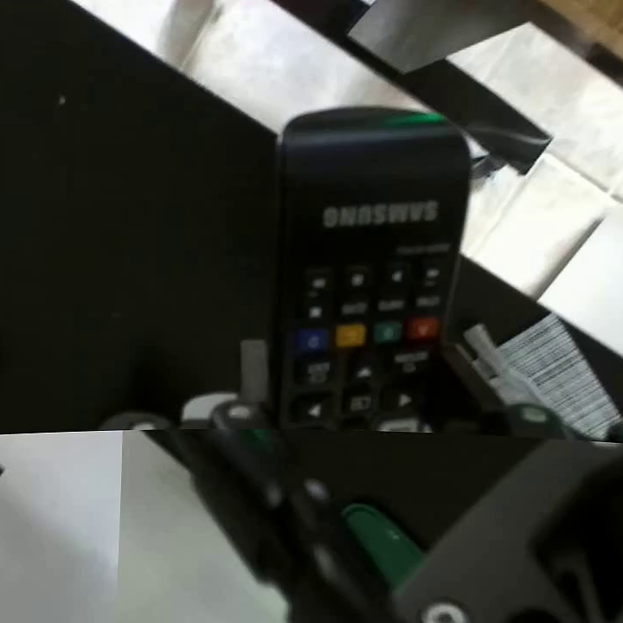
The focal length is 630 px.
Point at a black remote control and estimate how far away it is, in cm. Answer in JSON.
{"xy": [374, 161], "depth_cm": 13.1}
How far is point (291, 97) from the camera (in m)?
0.39
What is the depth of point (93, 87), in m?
0.39
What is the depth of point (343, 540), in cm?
8.5
